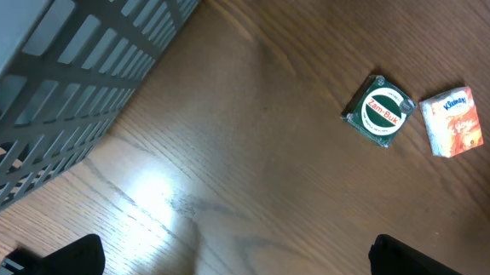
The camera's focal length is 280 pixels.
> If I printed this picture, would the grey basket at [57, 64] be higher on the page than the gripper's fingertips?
yes
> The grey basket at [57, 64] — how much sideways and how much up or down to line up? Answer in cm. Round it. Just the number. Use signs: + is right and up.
[-8, 5]
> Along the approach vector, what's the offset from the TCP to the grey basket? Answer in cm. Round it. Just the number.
6
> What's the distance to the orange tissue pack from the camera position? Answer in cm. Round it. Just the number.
32
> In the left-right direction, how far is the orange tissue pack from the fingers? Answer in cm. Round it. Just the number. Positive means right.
25
